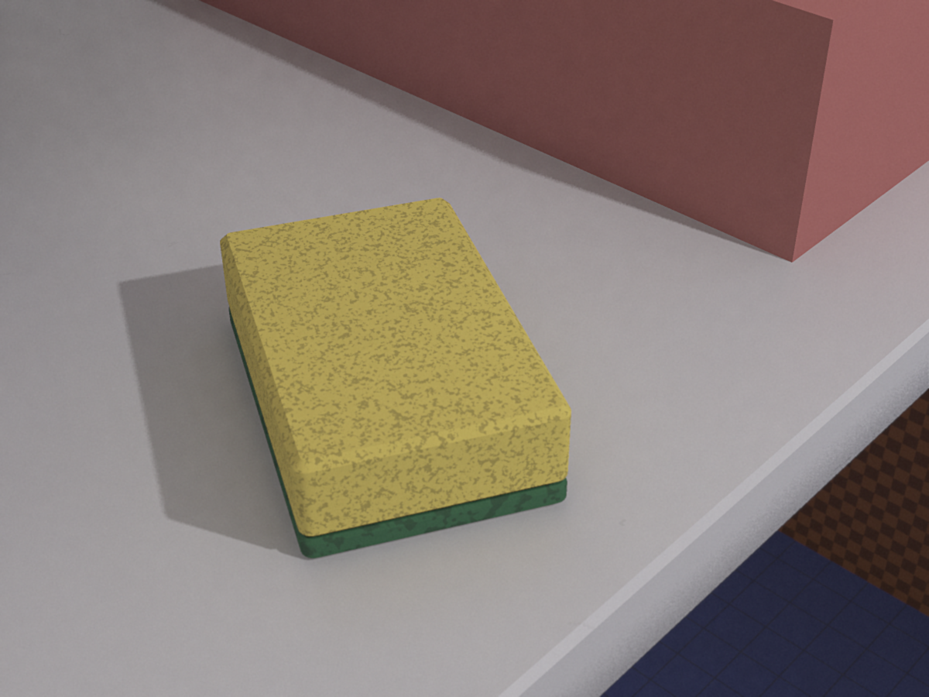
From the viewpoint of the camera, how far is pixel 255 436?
33.7cm

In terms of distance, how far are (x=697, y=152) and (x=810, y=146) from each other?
0.128 feet

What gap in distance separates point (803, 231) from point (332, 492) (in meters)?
0.174

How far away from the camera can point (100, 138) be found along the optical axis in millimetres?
458

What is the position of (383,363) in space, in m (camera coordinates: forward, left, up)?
(0.314, 0.019, -0.003)

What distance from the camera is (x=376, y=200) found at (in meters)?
0.426

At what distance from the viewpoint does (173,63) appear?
0.503 m

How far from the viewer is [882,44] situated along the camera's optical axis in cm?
38.0

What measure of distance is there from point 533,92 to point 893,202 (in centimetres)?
11.8

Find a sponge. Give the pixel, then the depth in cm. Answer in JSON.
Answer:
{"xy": [391, 376], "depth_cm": 31.0}

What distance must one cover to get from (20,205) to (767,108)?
0.227 metres

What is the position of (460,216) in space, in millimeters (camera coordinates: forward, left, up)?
(418, 1, 40)

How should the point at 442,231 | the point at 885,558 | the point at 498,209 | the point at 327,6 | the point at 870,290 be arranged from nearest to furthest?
the point at 442,231 → the point at 870,290 → the point at 498,209 → the point at 327,6 → the point at 885,558

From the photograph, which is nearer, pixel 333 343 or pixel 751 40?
pixel 333 343

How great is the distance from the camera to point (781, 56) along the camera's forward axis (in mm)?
368

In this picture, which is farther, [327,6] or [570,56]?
[327,6]

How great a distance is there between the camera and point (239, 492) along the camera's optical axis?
12.66 inches

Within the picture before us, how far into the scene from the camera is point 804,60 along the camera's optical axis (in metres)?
0.364
